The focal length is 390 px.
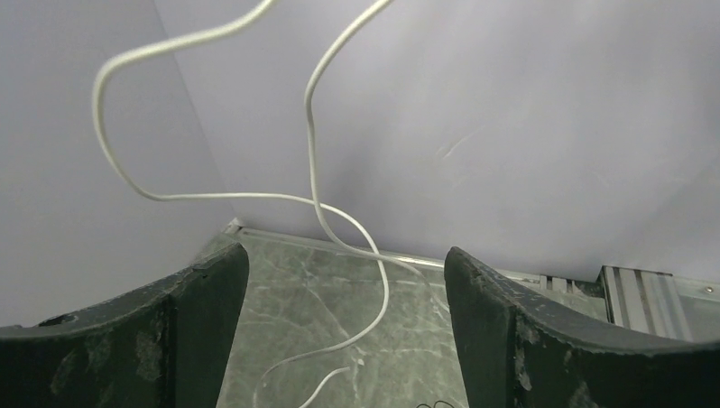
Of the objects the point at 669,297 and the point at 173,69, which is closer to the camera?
the point at 669,297

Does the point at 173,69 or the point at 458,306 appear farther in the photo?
the point at 173,69

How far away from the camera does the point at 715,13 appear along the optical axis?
39.6cm

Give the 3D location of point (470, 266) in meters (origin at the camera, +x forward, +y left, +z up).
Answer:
(0.119, -0.034, -0.019)

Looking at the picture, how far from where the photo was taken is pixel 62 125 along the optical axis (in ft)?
1.664

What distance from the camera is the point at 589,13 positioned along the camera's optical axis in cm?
43.0

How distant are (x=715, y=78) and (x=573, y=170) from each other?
0.574ft

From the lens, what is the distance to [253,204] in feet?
2.659

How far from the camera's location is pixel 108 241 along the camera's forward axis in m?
0.584

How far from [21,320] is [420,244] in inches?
23.28

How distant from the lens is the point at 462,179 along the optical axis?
609 mm

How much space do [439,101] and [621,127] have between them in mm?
231

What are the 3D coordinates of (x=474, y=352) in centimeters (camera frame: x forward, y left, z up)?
(11.1, -3.3, -4.3)

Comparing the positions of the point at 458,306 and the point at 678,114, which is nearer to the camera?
the point at 458,306

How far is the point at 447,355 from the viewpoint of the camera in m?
0.529

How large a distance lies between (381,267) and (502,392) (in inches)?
23.10

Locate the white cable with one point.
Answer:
(311, 161)

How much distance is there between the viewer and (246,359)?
559 millimetres
